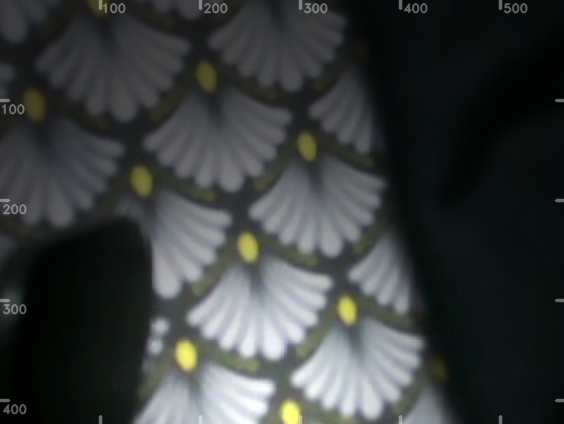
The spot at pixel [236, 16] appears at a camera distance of 18.1cm.
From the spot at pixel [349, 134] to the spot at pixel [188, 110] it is 3.7cm.
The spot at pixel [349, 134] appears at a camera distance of 18.1cm.
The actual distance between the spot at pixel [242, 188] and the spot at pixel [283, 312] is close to 3.0cm.
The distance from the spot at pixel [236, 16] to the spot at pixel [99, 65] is 3.2cm.
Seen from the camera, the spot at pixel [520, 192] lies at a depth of 16.3cm.
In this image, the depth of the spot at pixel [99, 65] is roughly 17.5cm.
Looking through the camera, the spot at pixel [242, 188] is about 17.5cm away.
